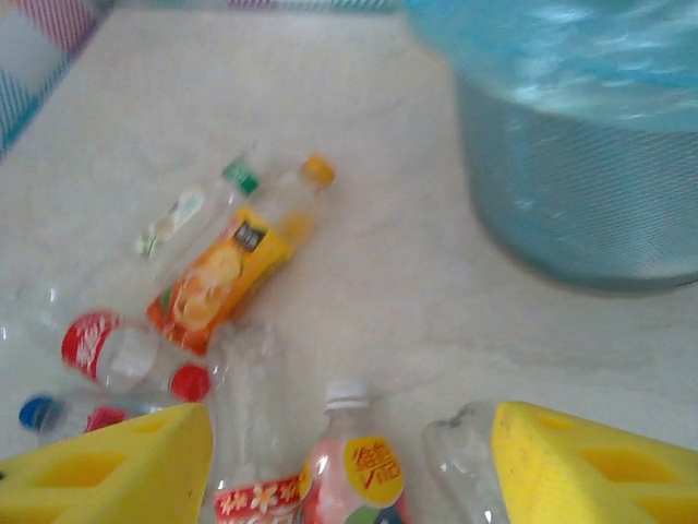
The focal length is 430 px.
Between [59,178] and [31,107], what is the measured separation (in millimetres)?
224

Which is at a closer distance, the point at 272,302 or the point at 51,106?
the point at 272,302

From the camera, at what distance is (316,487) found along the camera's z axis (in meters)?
0.264

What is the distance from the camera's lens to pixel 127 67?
60.5cm

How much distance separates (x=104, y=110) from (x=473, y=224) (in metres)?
0.517

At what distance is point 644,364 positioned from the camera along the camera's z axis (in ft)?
0.956

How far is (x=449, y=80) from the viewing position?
434mm

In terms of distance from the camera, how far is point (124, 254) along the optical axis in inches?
18.30

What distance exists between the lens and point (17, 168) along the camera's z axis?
0.584 m

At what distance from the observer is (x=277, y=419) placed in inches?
13.67

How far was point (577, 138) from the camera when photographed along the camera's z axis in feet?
0.548

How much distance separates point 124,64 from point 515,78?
0.643 metres

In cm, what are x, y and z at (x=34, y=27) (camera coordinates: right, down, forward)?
(-47.2, -35.9, 64.8)

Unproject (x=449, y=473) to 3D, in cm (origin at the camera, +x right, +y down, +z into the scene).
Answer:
(7.4, 14.7, 29.9)

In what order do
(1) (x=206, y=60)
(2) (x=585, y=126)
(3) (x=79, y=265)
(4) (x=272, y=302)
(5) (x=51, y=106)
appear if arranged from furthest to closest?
(5) (x=51, y=106) → (1) (x=206, y=60) → (3) (x=79, y=265) → (4) (x=272, y=302) → (2) (x=585, y=126)

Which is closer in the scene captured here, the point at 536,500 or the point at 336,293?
the point at 536,500

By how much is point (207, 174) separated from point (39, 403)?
0.893 feet

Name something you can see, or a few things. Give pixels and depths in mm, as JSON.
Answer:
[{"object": "red-labelled bottle", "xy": [104, 349], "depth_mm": 349}, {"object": "pink bottle", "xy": [354, 471], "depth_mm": 258}, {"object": "loose red cap", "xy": [191, 382], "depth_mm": 335}]
